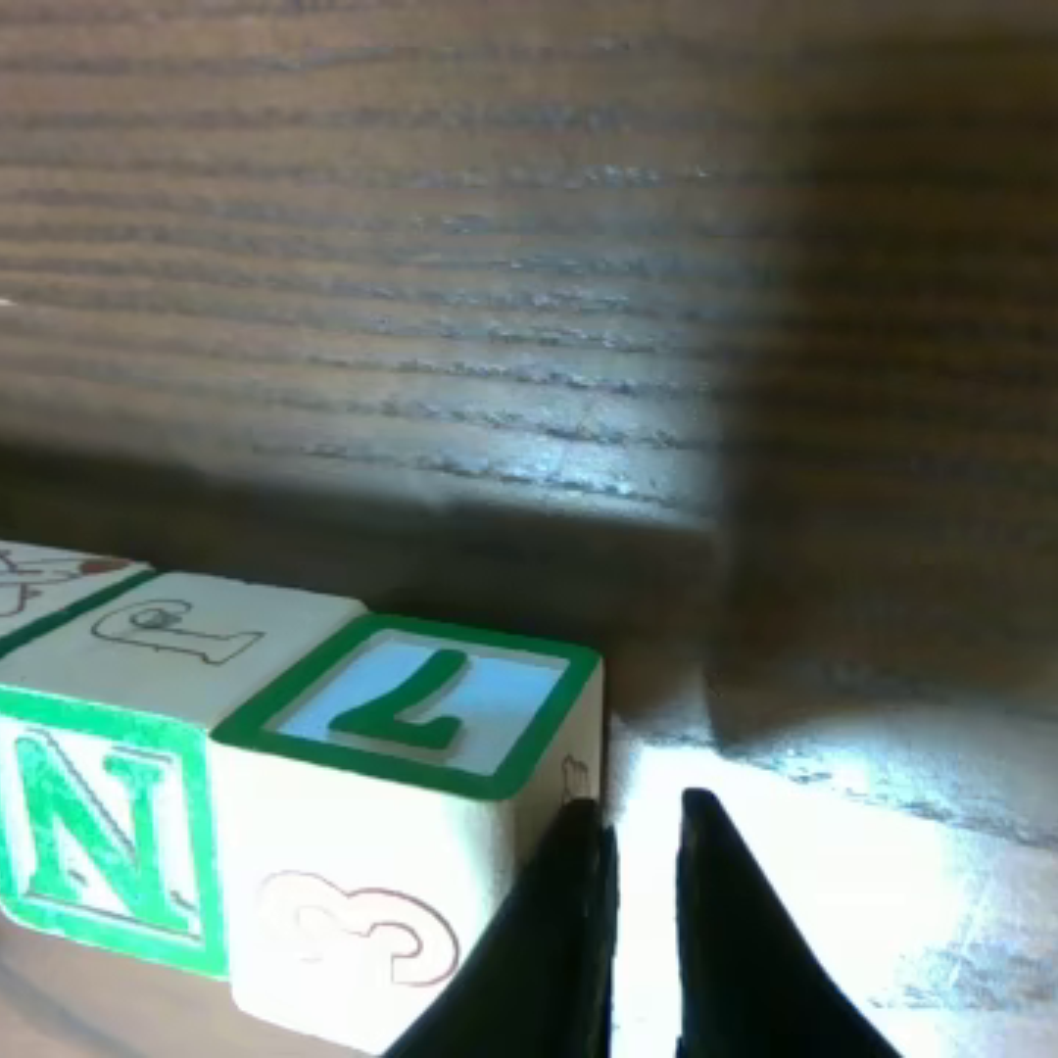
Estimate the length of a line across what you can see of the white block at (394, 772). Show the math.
Real size ≈ 4.2 cm
Opposite edges: (232, 986), (499, 635)
Size in pixels = √((499 − 232)² + (986 − 635)²) = 441 px
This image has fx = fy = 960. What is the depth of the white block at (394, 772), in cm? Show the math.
Distance = focal length × real size ÷ size in pixels = 960 × 4.2 ÷ 441 = 9.1 cm
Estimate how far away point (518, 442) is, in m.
0.101
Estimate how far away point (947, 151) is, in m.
0.083
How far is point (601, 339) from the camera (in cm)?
9.6
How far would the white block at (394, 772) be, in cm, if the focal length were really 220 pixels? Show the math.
Distance = focal length × real size ÷ size in pixels = 220 × 4.2 ÷ 441 = 2.1 cm
